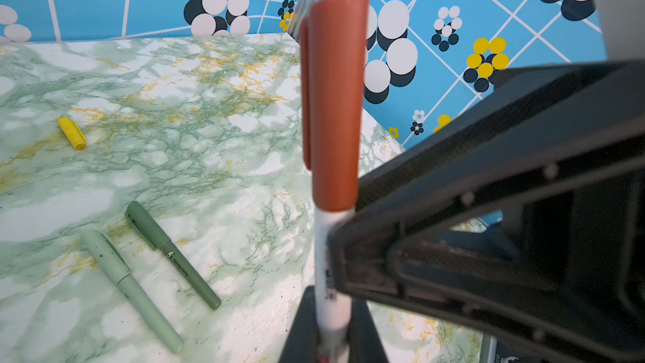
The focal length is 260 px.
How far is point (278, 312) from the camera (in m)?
0.290
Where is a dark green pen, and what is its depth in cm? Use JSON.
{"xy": [158, 240], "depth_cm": 27.0}
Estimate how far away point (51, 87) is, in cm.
32.8
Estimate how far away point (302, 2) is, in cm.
71.3
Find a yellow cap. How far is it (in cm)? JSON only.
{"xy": [69, 127], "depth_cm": 29.9}
